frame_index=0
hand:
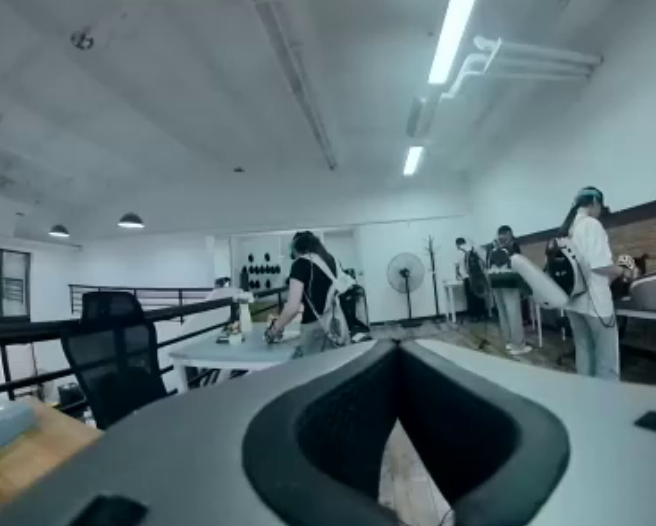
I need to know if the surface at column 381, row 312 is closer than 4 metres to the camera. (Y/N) N.
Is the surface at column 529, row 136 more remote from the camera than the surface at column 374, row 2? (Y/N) Y.
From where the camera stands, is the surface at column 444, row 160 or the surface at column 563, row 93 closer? The surface at column 563, row 93.
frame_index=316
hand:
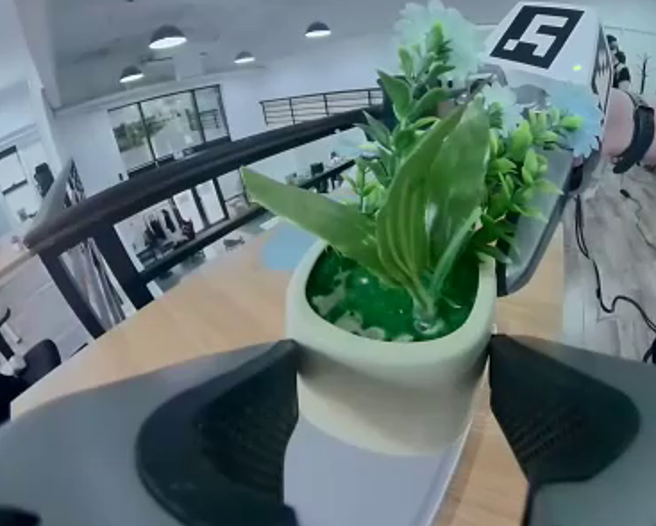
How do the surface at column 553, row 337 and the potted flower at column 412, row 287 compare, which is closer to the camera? The potted flower at column 412, row 287.
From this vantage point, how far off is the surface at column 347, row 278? 0.10 metres.
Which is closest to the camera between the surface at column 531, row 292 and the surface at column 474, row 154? The surface at column 474, row 154.
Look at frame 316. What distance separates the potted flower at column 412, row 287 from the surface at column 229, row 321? 0.53 metres.
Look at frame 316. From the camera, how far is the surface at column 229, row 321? 0.56 metres.
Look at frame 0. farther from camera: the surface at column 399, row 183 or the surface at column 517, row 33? The surface at column 399, row 183.
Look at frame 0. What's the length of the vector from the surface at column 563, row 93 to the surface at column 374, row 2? 2.34 metres.
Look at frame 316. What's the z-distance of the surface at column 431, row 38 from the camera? 0.07 metres.
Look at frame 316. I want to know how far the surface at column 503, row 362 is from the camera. 0.08 metres.
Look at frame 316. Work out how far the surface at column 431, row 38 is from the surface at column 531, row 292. 0.52 metres.
